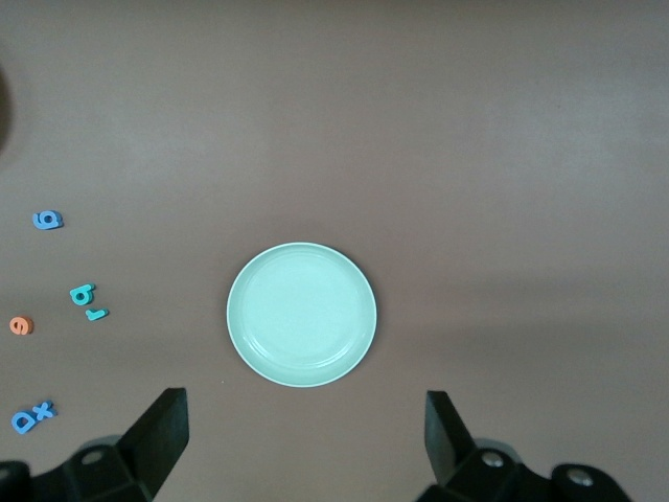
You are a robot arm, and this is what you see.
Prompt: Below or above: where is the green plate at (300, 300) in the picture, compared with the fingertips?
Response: The green plate at (300, 300) appears above the fingertips in the picture.

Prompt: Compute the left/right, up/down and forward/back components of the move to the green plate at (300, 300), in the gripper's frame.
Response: Move 3.5 centimetres to the left, 5.0 centimetres down and 38.5 centimetres forward.

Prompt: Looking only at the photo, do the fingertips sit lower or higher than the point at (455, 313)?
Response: The fingertips are lower in the photo.

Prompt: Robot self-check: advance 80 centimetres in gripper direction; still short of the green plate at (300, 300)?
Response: no

